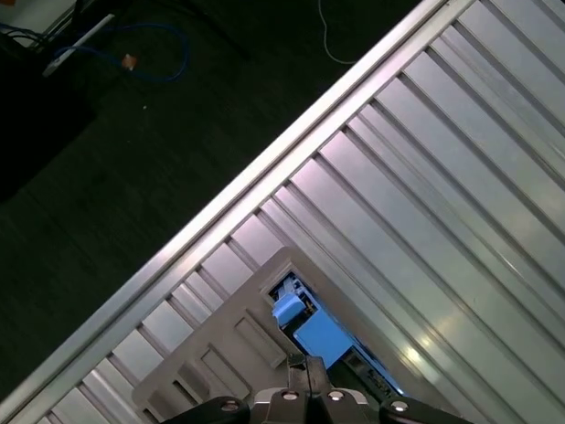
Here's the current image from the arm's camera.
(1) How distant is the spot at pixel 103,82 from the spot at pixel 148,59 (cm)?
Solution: 16.8 centimeters
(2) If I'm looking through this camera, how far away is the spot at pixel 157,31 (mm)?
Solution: 1231 millimeters
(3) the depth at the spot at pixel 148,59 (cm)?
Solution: 122.3 centimeters
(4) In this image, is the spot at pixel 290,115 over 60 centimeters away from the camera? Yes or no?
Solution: Yes
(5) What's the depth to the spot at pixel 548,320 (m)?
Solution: 0.350 meters
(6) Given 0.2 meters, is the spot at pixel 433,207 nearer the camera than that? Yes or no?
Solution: No
